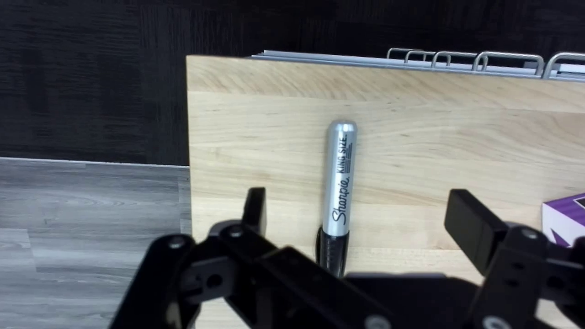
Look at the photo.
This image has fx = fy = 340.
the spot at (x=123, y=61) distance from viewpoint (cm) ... 102.2
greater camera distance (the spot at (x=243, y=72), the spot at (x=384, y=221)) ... spot at (x=384, y=221)
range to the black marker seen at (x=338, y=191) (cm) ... 25.3
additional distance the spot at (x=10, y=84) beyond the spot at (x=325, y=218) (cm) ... 75.5
